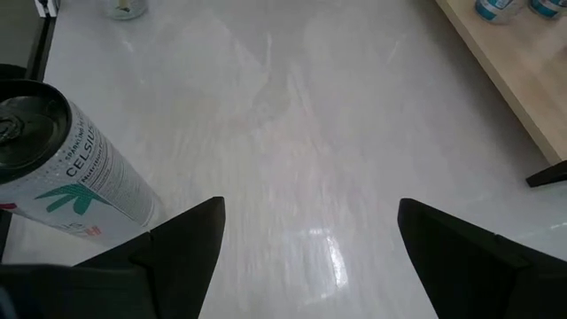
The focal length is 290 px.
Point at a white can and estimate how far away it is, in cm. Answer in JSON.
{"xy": [72, 185], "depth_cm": 13.6}
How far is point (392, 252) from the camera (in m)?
0.279
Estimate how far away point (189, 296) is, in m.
0.077
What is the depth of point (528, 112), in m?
0.313
